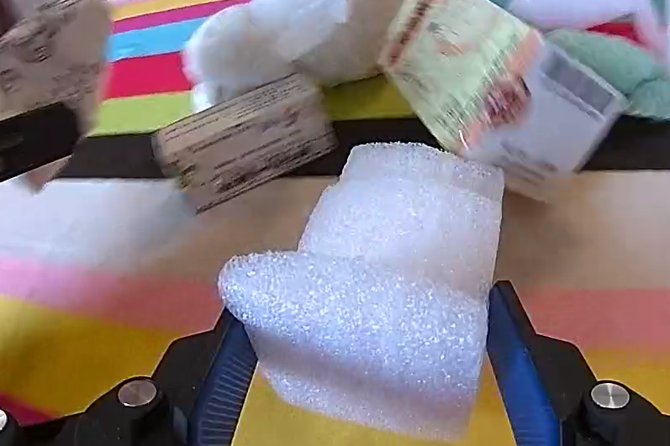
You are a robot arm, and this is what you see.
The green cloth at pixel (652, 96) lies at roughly 0.216 meters from the camera.
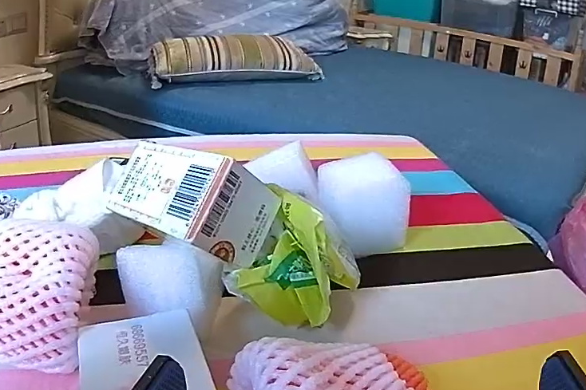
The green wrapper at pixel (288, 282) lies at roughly 0.295 meters from the camera.
